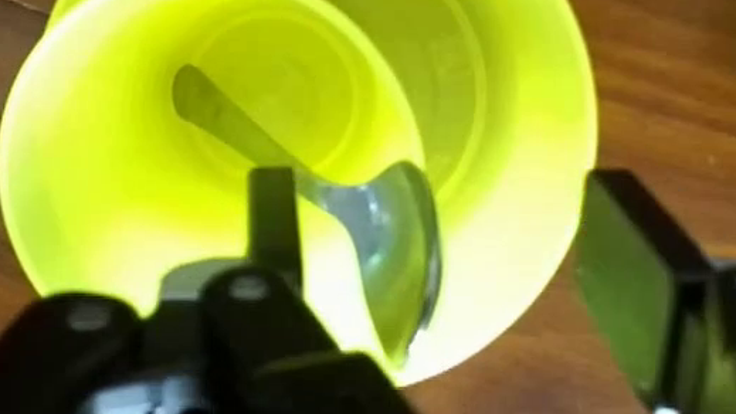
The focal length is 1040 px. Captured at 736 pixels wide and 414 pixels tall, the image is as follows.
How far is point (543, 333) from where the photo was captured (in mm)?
281

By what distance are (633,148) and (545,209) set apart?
0.208 ft

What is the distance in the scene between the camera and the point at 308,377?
10.1 cm

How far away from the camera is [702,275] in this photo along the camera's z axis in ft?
0.443

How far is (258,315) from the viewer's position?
12.0 cm

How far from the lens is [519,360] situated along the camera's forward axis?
0.283 metres

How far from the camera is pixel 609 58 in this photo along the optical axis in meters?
0.260

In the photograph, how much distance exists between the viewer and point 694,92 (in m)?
0.262

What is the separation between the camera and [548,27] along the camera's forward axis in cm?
21.1

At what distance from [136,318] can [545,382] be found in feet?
0.611

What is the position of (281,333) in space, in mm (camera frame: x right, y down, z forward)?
(-10, 14, 117)

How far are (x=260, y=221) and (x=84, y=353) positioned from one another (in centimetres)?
4.3

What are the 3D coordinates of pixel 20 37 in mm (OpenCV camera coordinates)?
(-91, -44, 263)

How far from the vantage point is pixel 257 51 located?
0.252m

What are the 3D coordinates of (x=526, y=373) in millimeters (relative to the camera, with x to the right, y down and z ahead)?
(41, 43, 285)
